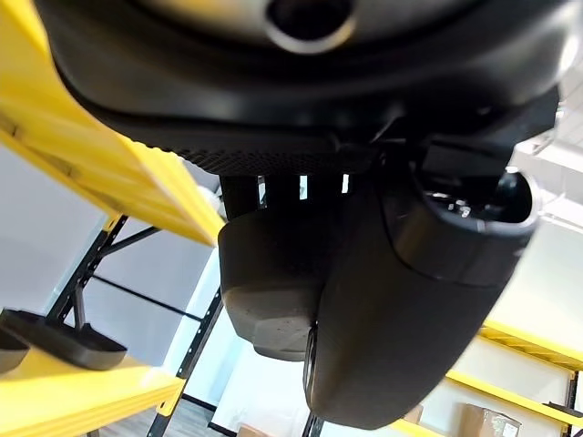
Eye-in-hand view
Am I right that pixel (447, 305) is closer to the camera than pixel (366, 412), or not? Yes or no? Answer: Yes.
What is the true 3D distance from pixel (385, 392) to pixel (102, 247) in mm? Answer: 986 mm.
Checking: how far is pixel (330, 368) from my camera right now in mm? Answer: 84 mm.
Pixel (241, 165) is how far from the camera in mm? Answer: 82 mm.
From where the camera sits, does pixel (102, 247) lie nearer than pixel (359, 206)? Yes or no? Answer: No.
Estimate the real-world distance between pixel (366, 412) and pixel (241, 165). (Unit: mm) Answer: 89 mm.
